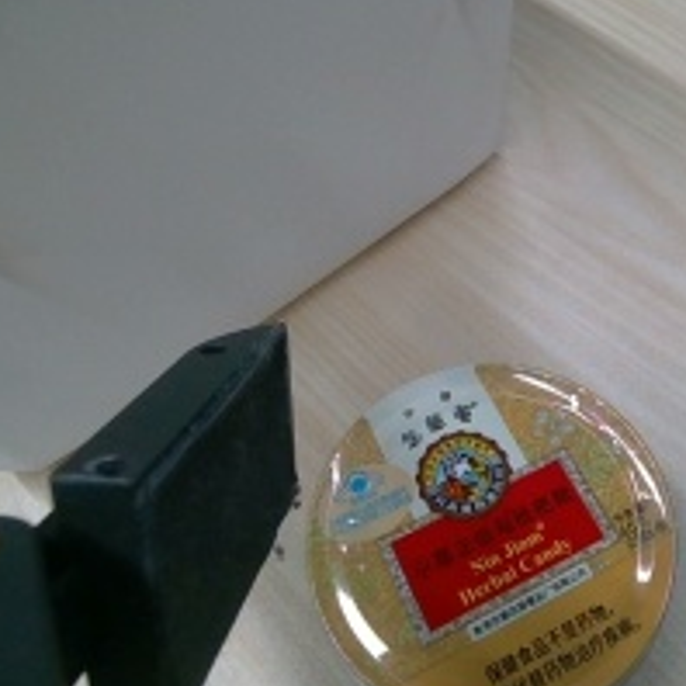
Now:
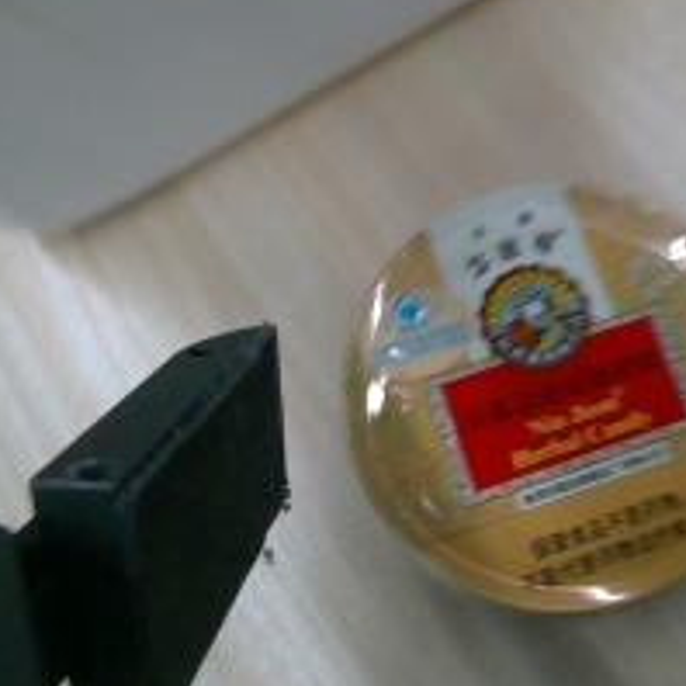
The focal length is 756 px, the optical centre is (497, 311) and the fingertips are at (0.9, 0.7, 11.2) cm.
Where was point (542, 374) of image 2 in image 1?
[476, 520]
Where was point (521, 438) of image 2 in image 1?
[465, 577]
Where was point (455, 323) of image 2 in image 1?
[398, 489]
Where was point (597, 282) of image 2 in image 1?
[511, 438]
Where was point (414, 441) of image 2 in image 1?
[372, 595]
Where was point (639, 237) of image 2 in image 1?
[540, 397]
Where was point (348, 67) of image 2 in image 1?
[287, 298]
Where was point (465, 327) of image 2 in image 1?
[406, 491]
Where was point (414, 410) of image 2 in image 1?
[369, 568]
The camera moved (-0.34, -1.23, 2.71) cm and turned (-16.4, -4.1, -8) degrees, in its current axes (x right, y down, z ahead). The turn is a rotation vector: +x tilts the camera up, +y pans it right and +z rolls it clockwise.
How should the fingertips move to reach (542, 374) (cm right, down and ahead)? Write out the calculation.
In image 1: (476, 520)
Lens distortion: small
Corrected for the turn = (476, 520) rotated by (16.4, 4.1, 8) degrees = (517, 298)
Shift in y = 298 - 374 = -76 px
Pixels from centre = 298 - 311 = -13 px
Depth = (focal length * move down - pixels from centre * move ahead) / shift = (756 * (-1.23) - (-13) * 2.71) / (-76) = (-929.88 - (-35.23)) / (-76) = -894.65 / (-76) = 11.8 cm
Right of the camera = (x - centre x) * depth / focal length = (542 - 497) * 11.8 / 756 = 0.7 cm
Down from the camera = (y - centre y) * depth / focal length = (374 - 311) * 11.8 / 756 = 1.0 cm
Offset = (right, down, depth) - fingertips = (0.7, 1.0, 11.8) - (0.9, 0.7, 11.2) = (-0.2, 0.3, 0.6) cm
Would closing now pinch that exact spot? yes
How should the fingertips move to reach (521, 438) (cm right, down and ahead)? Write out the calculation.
In image 1: (465, 577)
Lens distortion: small
Corrected for the turn = (465, 577) rotated by (16.4, 4.1, 8) degrees = (500, 348)
Shift in y = 348 - 438 = -90 px
Pixels from centre = 348 - 311 = 37 px
Depth = (focal length * move down - pixels from centre * move ahead) / shift = (756 * (-1.23) - 37 * 2.71) / (-90) = (-929.88 - 100.27) / (-90) = -1030.15 / (-90) = 11.4 cm
Right of the camera = (x - centre x) * depth / focal length = (521 - 497) * 11.4 / 756 = 0.4 cm
Down from the camera = (y - centre y) * depth / focal length = (438 - 311) * 11.4 / 756 = 1.9 cm
Offset = (right, down, depth) - fingertips = (0.4, 1.9, 11.4) - (0.9, 0.7, 11.2) = (-0.5, 1.2, 0.2) cm
Would closing now pinch that exact spot? maybe
